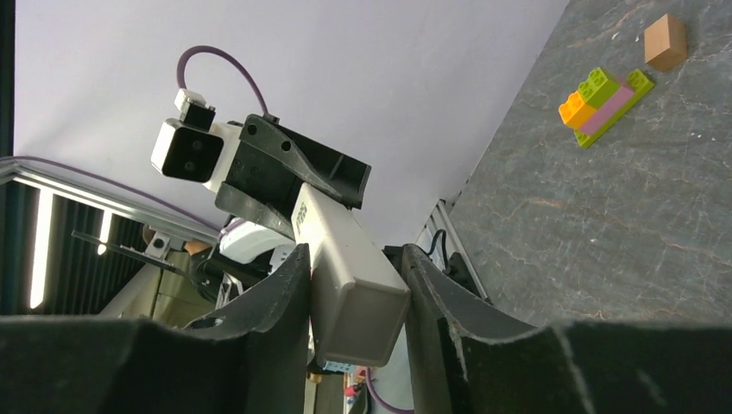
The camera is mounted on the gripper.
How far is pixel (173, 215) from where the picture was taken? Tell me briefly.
87.3 centimeters.
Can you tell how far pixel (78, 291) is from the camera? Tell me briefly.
Depth: 334.4 centimeters.
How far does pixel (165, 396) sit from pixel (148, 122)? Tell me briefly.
Estimated: 89.0 centimeters.
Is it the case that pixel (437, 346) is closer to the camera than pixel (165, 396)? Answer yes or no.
no
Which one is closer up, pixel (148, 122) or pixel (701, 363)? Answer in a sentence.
Pixel (701, 363) is closer.
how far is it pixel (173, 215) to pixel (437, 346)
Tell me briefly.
Looks like 92.2 centimeters.
